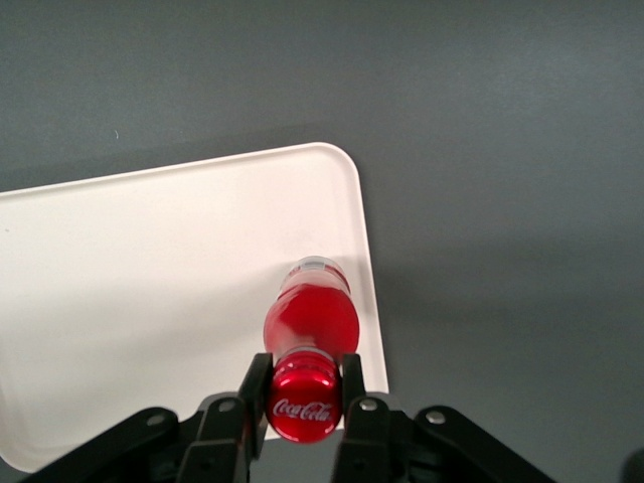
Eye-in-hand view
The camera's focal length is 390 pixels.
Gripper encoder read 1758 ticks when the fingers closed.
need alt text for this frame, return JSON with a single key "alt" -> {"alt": "Black robot gripper holding a red-capped Coca-Cola bottle at the corner of a pale tray on a grey surface"}
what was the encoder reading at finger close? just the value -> 1758 ticks
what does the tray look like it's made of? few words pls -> Smooth plastic, by the look of it
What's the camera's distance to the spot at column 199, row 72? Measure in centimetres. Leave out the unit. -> 29.2
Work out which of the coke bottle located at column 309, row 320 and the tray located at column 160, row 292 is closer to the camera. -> coke bottle
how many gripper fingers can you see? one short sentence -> There are two gripper fingers in view.
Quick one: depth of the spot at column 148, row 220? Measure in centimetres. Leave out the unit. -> 30.8
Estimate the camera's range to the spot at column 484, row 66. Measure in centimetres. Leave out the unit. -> 29.9
